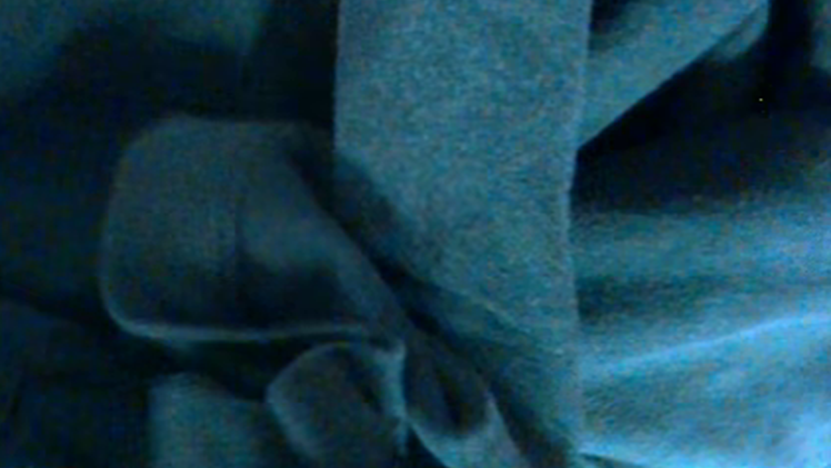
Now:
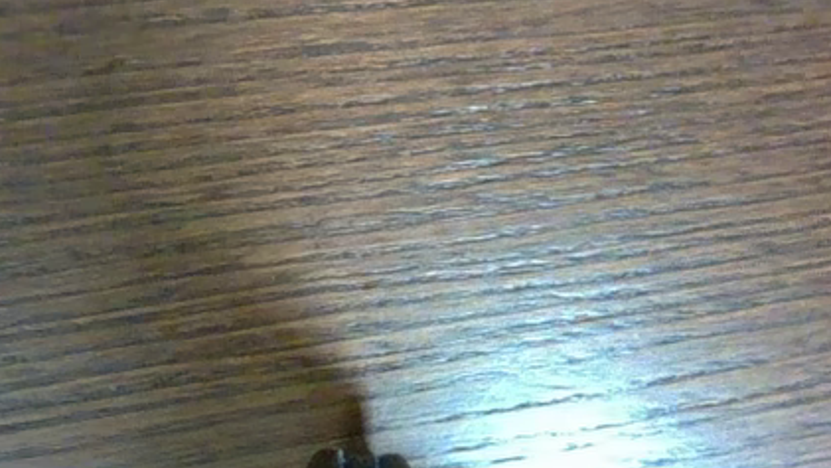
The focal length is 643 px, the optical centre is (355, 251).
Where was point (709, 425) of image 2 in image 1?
out of view
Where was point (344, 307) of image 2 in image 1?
out of view
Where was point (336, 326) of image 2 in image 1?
out of view
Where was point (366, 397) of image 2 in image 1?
out of view
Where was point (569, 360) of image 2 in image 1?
out of view
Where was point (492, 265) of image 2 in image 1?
out of view
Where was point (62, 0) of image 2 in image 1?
out of view
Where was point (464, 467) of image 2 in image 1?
out of view
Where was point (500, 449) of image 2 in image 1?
out of view
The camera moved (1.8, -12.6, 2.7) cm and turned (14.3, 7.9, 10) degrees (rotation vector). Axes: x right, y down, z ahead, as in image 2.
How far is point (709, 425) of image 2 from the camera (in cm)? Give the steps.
In image 1: out of view, so can't triangulate
Depth ~ 11.0 cm
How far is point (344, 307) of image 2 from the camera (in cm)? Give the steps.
In image 1: out of view, so can't triangulate
Depth ~ 9.6 cm
